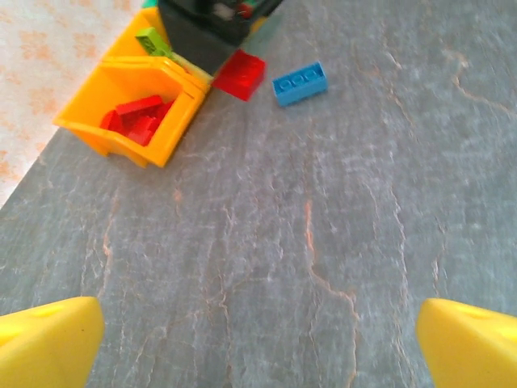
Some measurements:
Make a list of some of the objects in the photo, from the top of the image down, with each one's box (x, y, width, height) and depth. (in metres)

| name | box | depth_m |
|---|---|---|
| orange plastic bin | [102, 7, 110, 84] | 0.500 |
| orange plastic bin | [54, 57, 151, 110] | 0.491 |
| blue toy brick | [272, 61, 56, 46] | 0.385 |
| red toy brick | [116, 95, 47, 21] | 0.447 |
| red toy brick | [154, 101, 20, 20] | 0.452 |
| red toy brick | [100, 110, 27, 25] | 0.473 |
| red toy brick | [127, 116, 33, 30] | 0.436 |

